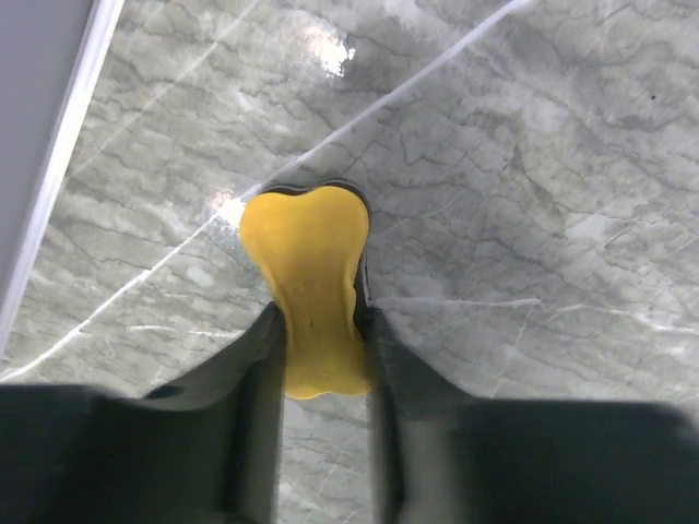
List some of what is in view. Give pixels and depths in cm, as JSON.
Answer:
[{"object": "yellow eraser", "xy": [311, 288], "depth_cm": 13.0}]

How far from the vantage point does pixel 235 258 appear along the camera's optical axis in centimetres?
14.9

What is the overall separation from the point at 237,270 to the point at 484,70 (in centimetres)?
10.1

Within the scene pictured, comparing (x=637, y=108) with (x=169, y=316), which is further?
(x=169, y=316)

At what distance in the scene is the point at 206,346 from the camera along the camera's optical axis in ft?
0.540

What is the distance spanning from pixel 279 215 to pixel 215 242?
0.036 m

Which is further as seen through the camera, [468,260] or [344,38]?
[468,260]

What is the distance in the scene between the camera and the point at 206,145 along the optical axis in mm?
135

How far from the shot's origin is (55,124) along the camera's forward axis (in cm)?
13.7

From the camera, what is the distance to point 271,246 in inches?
4.97

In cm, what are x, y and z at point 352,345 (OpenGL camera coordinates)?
(0.1, -2.6, -13.8)

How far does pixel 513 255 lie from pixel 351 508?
0.444 ft

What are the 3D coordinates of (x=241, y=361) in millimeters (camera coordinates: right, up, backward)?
(-24, -22, -96)

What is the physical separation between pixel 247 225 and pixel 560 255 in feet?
0.330

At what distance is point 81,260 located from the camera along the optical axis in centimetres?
15.5

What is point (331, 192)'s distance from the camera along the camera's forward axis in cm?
12.1

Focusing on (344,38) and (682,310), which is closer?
(344,38)

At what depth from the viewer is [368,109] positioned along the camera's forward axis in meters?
0.127
